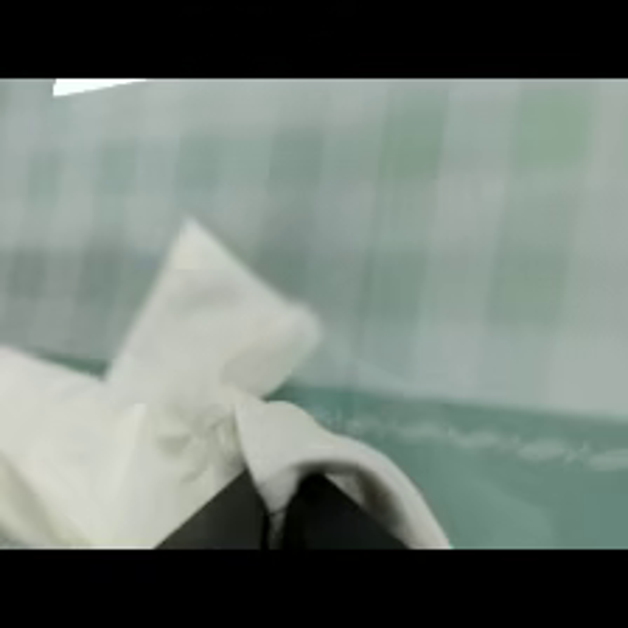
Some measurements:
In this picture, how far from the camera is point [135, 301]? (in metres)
0.465 metres
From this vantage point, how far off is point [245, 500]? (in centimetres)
15.6 centimetres
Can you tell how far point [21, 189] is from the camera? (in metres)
0.532 metres
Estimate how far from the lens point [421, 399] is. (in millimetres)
363 millimetres
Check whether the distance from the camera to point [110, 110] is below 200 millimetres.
No
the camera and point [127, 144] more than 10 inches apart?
Yes
